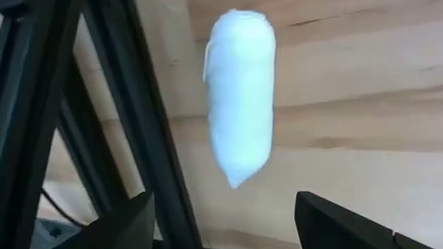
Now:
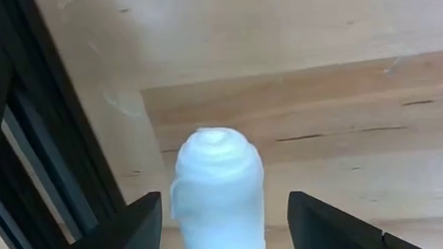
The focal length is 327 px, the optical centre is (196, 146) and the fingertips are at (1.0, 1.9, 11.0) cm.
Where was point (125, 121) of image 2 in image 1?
[169, 15]
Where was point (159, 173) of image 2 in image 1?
[191, 62]
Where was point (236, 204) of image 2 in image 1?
[253, 60]
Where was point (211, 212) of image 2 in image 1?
[235, 69]
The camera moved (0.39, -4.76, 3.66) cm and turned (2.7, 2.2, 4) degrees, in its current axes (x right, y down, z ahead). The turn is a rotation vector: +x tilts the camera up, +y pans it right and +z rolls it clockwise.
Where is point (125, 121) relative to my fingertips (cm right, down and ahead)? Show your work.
Match in image 1: (169, 15)
Lens distortion: small
With the camera's turn undone = (169, 15) rotated by (-2.7, -2.2, -4) degrees = (148, 35)
Parallax in y = 35 - 121 = -86 px
Pixels from centre = 35 - 146 = -111 px
Depth = (focal length × move down - pixels from centre × move ahead) / parallax = (327 × (-4.76) - (-111) × 3.66) / (-86) = (-1556.52 - (-406.26)) / (-86) = -1150.26 / (-86) = 13.4 cm
Right of the camera = (x - centre x) × depth / focal length = (125 - 196) × 13.4 / 327 = -2.9 cm
Down from the camera = (y - centre y) × depth / focal length = (121 - 146) × 13.4 / 327 = -1.0 cm
Offset = (right, down, depth) - fingertips = (-2.9, -1.0, 13.4) - (1.0, 1.9, 11.0) = (-3.9, -2.9, 2.4) cm
Would closing now pinch that exact spot? no
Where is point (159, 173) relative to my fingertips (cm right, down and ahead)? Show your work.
Match in image 1: (191, 62)
Lens distortion: small
With the camera's turn undone = (191, 62) rotated by (-2.7, -2.2, -4) degrees = (173, 79)
Parallax in y = 79 - 173 = -94 px
Pixels from centre = 79 - 146 = -67 px
Depth = (focal length × move down - pixels from centre × move ahead) / parallax = (327 × (-4.76) - (-67) × 3.66) / (-94) = (-1556.52 - (-245.22)) / (-94) = -1311.3 / (-94) = 13.9 cm
Right of the camera = (x - centre x) × depth / focal length = (159 - 196) × 13.9 / 327 = -1.6 cm
Down from the camera = (y - centre y) × depth / focal length = (173 - 146) × 13.9 / 327 = 1.1 cm
Offset = (right, down, depth) - fingertips = (-1.6, 1.1, 13.9) - (1.0, 1.9, 11.0) = (-2.6, -0.8, 2.9) cm
Would closing now pinch that exact spot? no
